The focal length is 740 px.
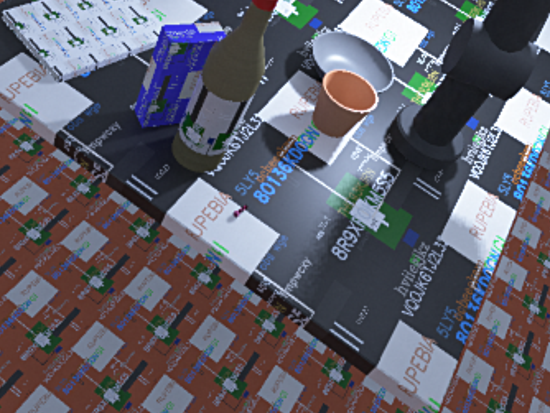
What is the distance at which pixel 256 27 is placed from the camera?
88.0 centimetres

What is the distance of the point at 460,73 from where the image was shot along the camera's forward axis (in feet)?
3.625

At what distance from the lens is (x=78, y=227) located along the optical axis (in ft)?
6.297

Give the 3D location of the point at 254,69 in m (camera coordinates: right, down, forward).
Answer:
(-0.026, -0.171, 0.921)

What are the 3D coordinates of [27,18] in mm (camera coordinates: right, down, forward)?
(-382, -289, 1093)

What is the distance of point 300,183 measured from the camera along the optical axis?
3.670 feet

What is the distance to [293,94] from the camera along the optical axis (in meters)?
1.233

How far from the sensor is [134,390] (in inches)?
68.07

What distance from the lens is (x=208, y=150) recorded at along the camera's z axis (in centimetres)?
102.2

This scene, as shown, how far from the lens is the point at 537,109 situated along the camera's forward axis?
1.457 meters

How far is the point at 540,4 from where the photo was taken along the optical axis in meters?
1.043

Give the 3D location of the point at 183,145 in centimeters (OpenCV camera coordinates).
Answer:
(-12.8, -8.5, 103.0)
